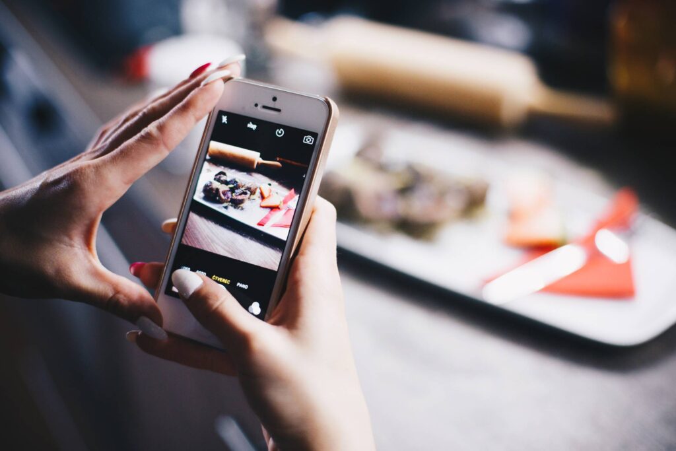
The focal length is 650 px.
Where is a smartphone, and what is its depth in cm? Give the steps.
Location: (249, 198)
Edges: (194, 338), (289, 90)
Size in the image = √((289 − 194)² + (338 − 90)²) = 266 px
Physical size ≈ 13.8 cm
Depth = focal length × physical size / size in the image = 650 × 13.8 / 266 = 33.7 cm
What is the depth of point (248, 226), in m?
0.338
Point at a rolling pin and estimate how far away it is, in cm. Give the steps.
Location: (433, 70)
Edges: (265, 30), (612, 116)
Size in the image = √((612 − 265)² + (116 − 30)²) = 357 px
Physical size ≈ 34.8 cm
Depth = focal length × physical size / size in the image = 650 × 34.8 / 357 = 63.4 cm
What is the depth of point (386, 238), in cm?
47.3
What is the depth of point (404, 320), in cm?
42.0
